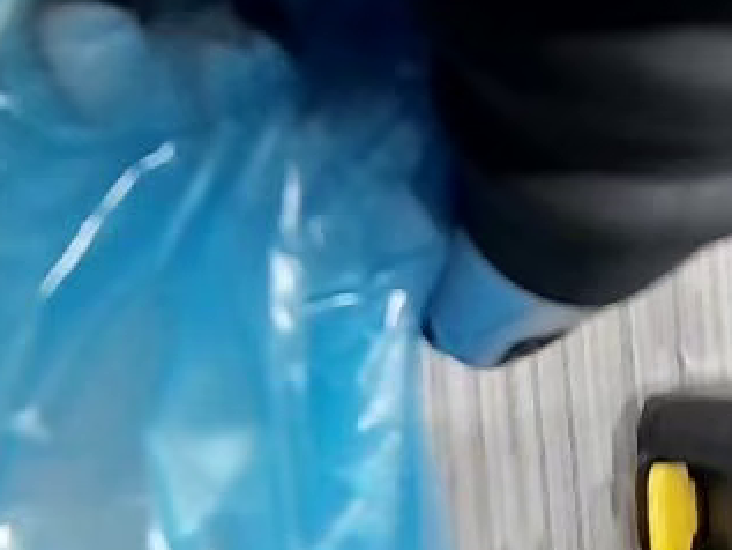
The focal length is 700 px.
Q: what depth is the point at (576, 296) at
Answer in centimetres. Answer in JSON.
A: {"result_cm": 6.8}
Q: I wonder if the point at (465, 179) is further away from the camera than the point at (631, 449). Answer in JSON.
A: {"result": false}
Q: Estimate how far the point at (663, 426) lies from the point at (465, 179) in the physical scene. Answer in centimetres. Answer in JSON.
A: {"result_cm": 91.3}
Q: Work out whether the point at (663, 426) or the point at (571, 45) is the more distant one. Answer in JSON.
A: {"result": "point at (663, 426)"}
Q: What's the distance between the point at (631, 449) and the point at (497, 509)? Answer in centimetres. Answer in JSON.
A: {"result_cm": 25.2}
Q: I'd like the distance from the camera to the point at (497, 509). Answer in centimetres. Answer in JSON.
A: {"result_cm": 80.7}
